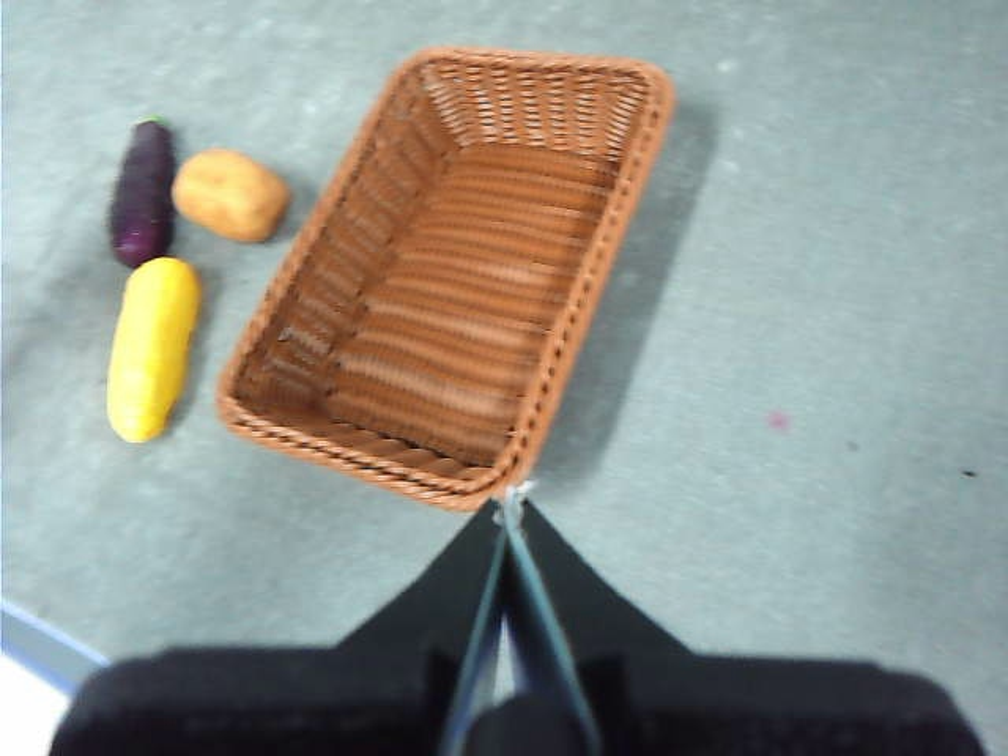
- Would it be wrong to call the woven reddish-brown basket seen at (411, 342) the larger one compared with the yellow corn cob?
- no
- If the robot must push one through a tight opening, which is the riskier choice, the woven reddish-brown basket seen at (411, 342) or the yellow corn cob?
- the woven reddish-brown basket
